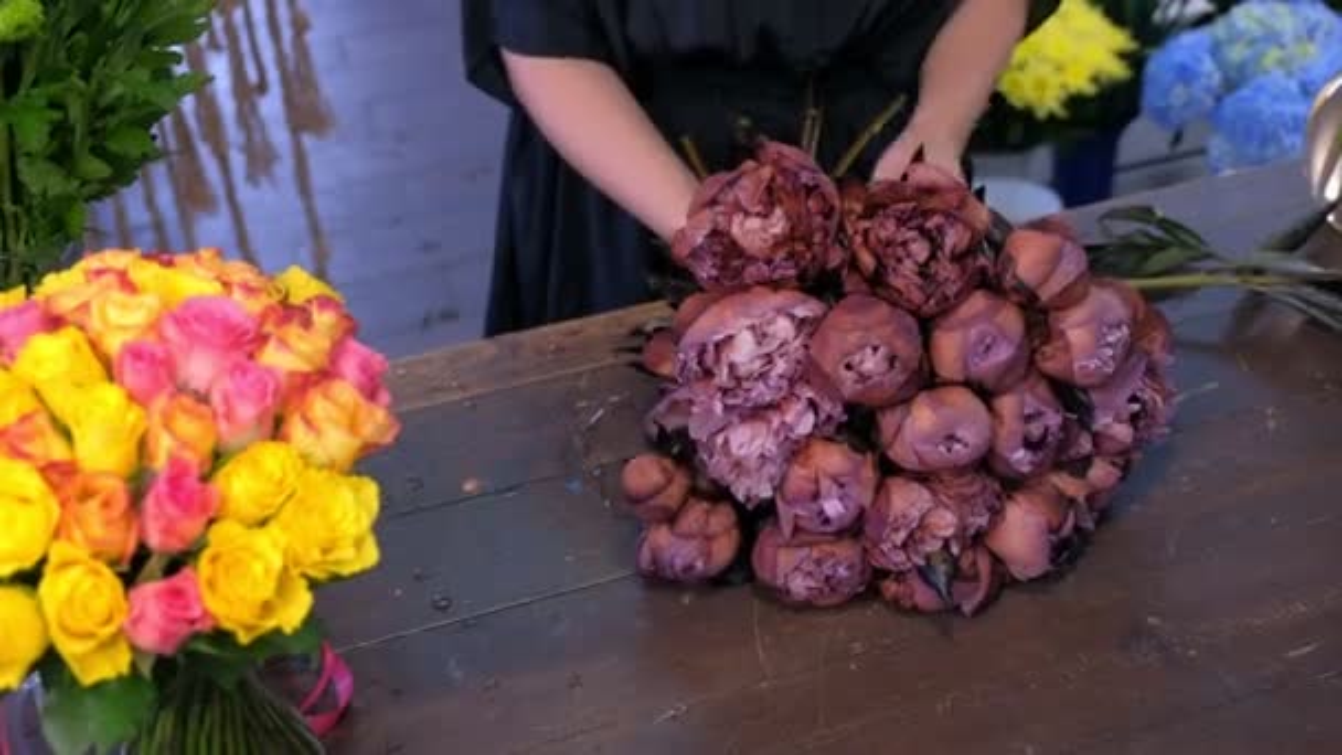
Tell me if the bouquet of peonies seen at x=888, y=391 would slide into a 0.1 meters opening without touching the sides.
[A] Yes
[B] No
B
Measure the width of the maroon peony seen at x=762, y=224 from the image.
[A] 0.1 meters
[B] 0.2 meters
A
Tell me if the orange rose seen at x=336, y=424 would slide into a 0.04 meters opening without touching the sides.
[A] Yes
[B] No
B
